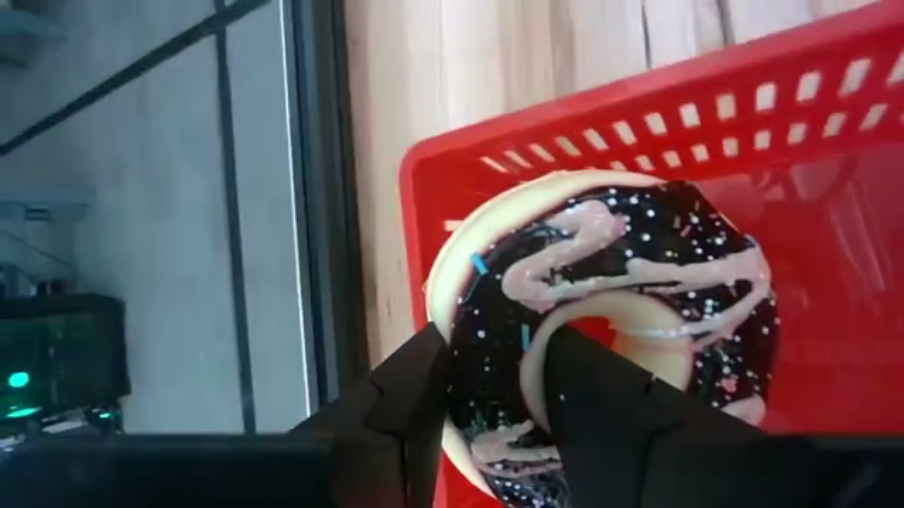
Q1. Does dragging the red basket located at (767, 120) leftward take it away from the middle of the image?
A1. no

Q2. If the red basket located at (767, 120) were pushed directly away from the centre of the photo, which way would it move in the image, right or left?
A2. right

